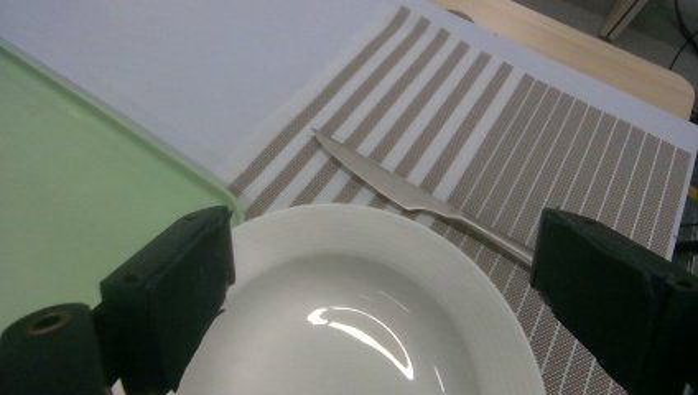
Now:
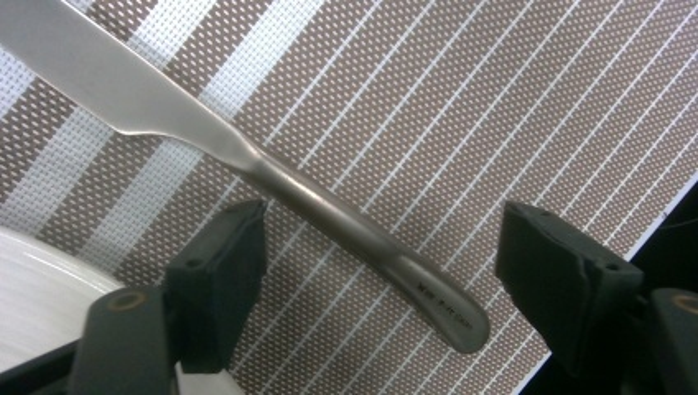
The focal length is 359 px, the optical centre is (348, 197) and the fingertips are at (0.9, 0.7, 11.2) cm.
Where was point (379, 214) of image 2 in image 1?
[535, 244]
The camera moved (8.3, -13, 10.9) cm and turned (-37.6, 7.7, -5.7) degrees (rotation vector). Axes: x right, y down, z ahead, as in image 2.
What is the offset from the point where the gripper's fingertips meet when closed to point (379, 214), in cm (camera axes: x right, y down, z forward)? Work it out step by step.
Match in image 1: (535, 244)
Lens distortion: small
Without the rotation = (535, 244) rotated by (37.6, -7.7, 5.7) degrees = (501, 13)
Parallax in y = 13 − 214 = -201 px
Pixels from centre = 13 − 197 = -184 px
Depth = (focal length × move down − pixels from centre × move ahead) / parallax = (359 × (-13) − (-184) × 10.9) / (-201) = (-4667 − (-2005.6)) / (-201) = -2661.4 / (-201) = 13.2 cm
Right of the camera = (x − centre x) × depth / focal length = (379 − 348) × 13.2 / 359 = 1.1 cm
Down from the camera = (y − centre y) × depth / focal length = (214 − 197) × 13.2 / 359 = 0.6 cm
Offset = (right, down, depth) − fingertips = (1.1, 0.6, 13.2) − (0.9, 0.7, 11.2) = (0.2, -0.1, 2.0) cm
Would the fingertips close on that exact spot? no
